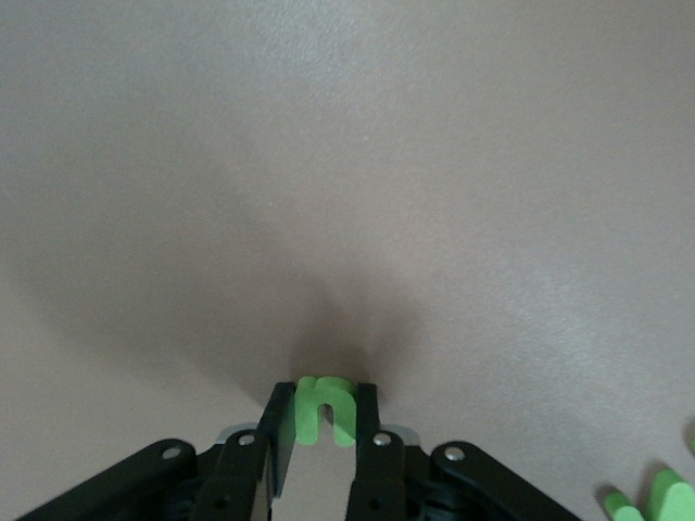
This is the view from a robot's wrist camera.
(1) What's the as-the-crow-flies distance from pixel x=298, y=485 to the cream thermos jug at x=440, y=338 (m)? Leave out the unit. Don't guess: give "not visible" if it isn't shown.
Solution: not visible
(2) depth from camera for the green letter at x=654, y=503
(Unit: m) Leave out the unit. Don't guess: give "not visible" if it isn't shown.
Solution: 0.157
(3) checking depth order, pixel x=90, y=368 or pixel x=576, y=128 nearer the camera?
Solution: pixel x=576, y=128
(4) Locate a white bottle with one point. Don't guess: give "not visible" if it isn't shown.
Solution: not visible
